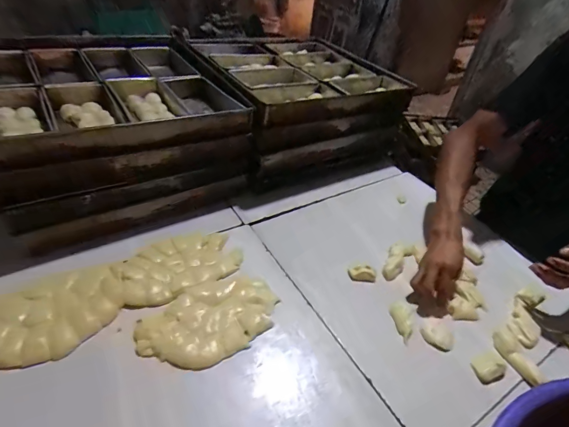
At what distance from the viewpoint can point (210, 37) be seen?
0.97 metres

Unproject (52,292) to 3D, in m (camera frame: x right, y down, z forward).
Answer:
(-0.362, 0.123, 0.538)

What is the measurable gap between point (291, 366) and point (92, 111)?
60.8cm

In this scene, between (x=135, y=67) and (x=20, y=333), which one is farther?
(x=135, y=67)

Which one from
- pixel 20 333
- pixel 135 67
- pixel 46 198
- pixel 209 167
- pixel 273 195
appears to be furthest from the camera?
pixel 135 67

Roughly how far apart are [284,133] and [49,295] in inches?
20.80

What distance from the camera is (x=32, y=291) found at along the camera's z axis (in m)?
0.53

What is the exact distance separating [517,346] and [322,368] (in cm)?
31.9

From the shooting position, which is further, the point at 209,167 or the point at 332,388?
the point at 209,167

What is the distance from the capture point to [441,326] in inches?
23.29

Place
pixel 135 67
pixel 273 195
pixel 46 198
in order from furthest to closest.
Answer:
pixel 135 67 → pixel 273 195 → pixel 46 198

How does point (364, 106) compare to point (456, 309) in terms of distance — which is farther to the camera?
point (364, 106)

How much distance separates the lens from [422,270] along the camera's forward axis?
24.84 inches

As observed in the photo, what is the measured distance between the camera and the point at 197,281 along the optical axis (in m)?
0.60

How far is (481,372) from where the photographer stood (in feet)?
1.75

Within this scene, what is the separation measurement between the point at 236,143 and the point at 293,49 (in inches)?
23.76

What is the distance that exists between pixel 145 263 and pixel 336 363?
14.13 inches

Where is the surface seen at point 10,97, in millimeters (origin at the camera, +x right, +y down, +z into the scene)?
(-475, -201, 599)

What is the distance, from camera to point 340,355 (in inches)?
20.65

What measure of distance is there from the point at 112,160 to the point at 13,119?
0.619 feet

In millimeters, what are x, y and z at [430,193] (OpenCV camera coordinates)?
(356, -48, 839)

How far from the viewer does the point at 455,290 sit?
2.098ft

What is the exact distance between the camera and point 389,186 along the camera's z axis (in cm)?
88.8
